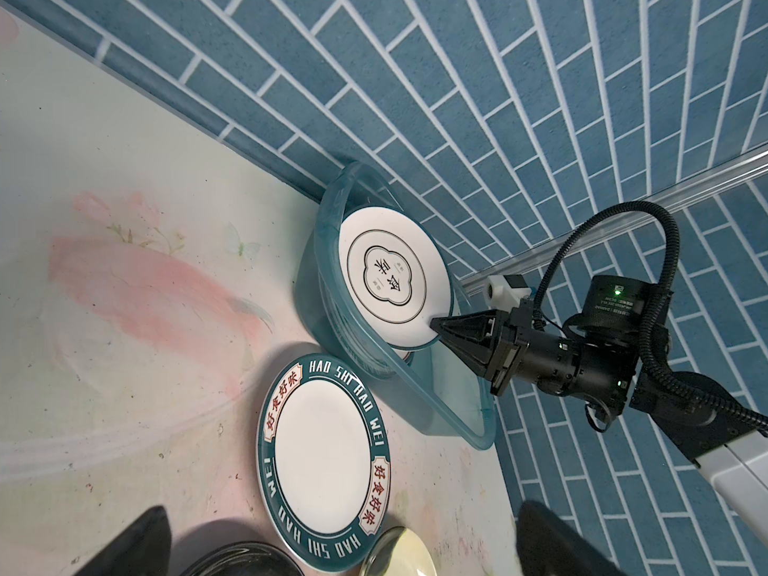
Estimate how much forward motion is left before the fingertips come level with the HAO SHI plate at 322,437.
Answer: Approximately 20.7 centimeters.
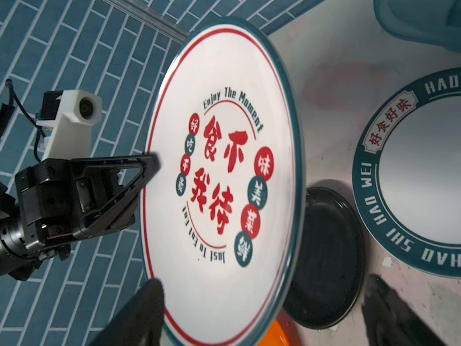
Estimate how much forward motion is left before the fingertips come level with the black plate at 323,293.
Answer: Approximately 14.4 centimeters.
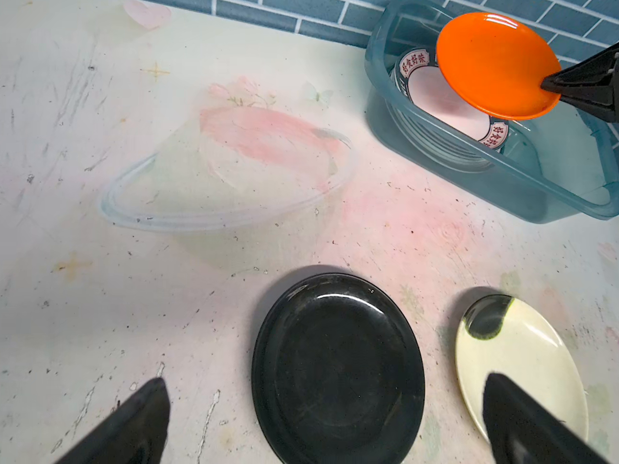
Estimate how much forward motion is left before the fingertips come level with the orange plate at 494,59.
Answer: Approximately 35.2 centimeters.
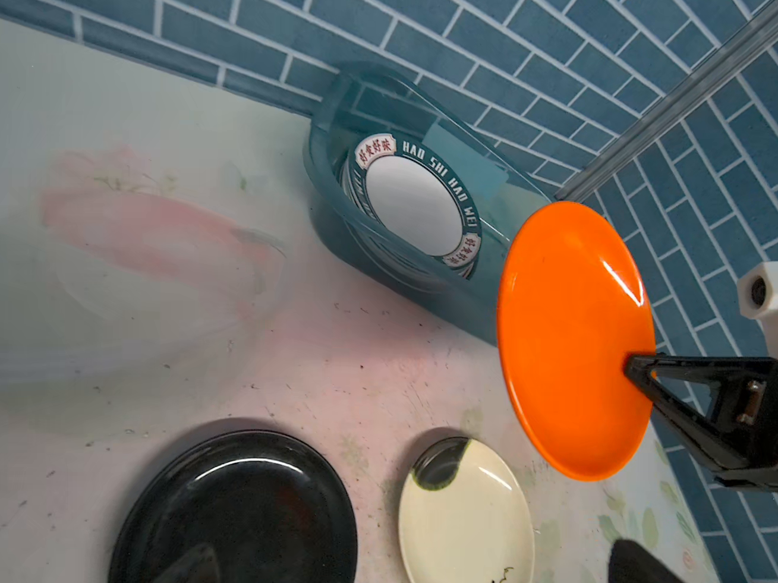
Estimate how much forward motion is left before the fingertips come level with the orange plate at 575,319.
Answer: Approximately 16.2 centimeters.
